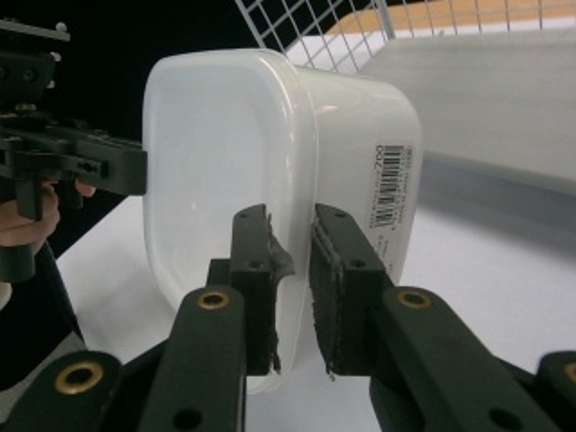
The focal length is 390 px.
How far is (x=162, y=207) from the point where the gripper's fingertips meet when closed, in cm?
10.4

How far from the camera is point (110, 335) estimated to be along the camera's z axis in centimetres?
34.9

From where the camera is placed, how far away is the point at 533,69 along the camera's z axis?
0.31 metres

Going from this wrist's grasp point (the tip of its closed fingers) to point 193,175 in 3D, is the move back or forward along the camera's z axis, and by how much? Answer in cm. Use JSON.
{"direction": "forward", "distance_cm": 5.9}

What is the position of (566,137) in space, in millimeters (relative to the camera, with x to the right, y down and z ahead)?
(175, -49, 260)

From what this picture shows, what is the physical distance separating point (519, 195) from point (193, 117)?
8.46 inches

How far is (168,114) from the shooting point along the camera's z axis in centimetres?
17.9

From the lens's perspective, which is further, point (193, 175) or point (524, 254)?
point (524, 254)

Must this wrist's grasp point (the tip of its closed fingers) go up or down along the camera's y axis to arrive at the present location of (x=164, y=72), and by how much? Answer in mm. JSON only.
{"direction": "up", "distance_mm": 73}

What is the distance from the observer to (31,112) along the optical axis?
234 millimetres

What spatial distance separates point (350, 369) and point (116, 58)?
115.3cm

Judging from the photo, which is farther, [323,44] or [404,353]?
[323,44]

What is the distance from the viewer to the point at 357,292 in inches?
3.00

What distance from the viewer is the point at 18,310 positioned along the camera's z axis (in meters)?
1.17

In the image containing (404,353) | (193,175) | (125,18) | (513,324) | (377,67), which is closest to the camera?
(404,353)

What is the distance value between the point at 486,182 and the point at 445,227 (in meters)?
0.04

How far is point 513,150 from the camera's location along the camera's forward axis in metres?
0.27

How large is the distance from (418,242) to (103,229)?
0.40 meters

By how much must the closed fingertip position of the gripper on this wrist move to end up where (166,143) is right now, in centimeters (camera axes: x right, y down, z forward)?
(-5.8, -4.1, 7.1)

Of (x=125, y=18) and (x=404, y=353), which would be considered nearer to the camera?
(x=404, y=353)

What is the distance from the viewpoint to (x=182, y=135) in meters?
0.17

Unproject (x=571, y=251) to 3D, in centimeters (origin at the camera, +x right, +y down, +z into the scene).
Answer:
(15.5, 1.9, 22.6)

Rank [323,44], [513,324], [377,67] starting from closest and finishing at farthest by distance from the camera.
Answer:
[513,324] → [377,67] → [323,44]

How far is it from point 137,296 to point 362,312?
0.34 meters

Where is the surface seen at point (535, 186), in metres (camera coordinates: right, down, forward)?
(0.156, -0.019, 0.259)

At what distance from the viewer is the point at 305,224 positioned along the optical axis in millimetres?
101
